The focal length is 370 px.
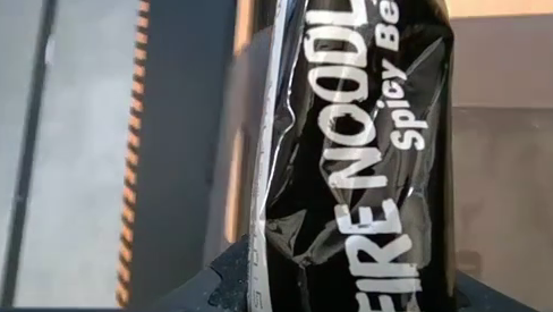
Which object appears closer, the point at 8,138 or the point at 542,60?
the point at 542,60

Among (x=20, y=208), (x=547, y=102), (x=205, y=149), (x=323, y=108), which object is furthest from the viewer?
(x=20, y=208)

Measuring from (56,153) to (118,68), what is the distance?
1.281 ft

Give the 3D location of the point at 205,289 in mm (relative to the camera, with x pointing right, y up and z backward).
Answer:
(-13, -24, -64)

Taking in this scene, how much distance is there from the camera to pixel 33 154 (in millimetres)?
1391

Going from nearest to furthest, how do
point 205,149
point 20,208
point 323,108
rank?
1. point 323,108
2. point 205,149
3. point 20,208

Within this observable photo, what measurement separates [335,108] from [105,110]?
1.42 meters

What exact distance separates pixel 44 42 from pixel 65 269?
0.91 metres

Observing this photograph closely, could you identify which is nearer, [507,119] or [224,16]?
[507,119]

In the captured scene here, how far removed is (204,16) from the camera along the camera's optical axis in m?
0.29

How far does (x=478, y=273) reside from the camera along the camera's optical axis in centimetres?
19.4

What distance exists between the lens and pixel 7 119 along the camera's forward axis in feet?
4.82

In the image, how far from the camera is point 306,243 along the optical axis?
2.36 inches

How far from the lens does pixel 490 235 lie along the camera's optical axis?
0.20 meters

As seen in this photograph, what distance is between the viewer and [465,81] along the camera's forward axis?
8.53 inches

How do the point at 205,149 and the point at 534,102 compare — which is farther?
the point at 205,149

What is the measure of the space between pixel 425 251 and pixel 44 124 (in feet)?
5.35

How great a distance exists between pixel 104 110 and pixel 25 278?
2.156 ft

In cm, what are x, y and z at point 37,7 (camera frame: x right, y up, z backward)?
(-99.5, 61.9, -155.0)

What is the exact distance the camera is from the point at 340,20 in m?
0.06

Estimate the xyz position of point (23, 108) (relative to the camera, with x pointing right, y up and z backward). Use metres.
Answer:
(-1.002, 0.187, -1.457)

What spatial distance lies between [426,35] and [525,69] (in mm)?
187

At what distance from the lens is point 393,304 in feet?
0.18
